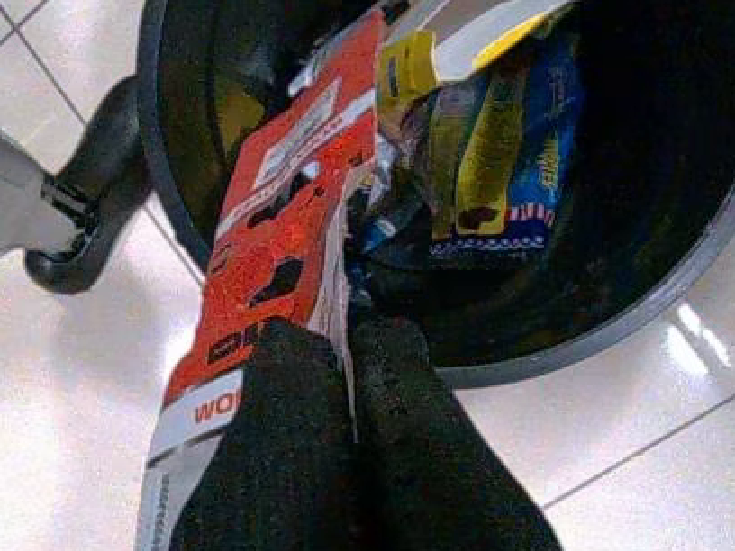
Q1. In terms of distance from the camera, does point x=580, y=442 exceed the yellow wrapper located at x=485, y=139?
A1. yes

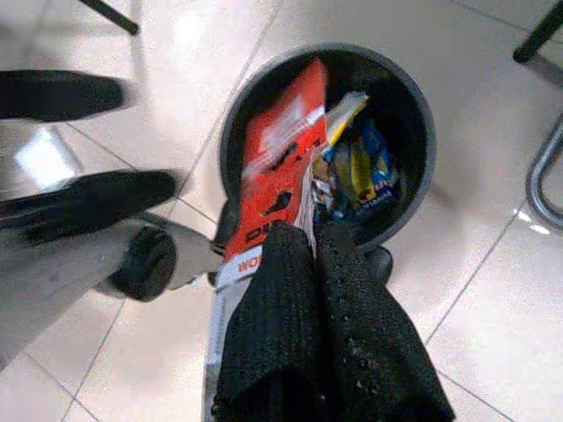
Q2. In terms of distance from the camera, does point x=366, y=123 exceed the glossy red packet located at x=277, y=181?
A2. yes

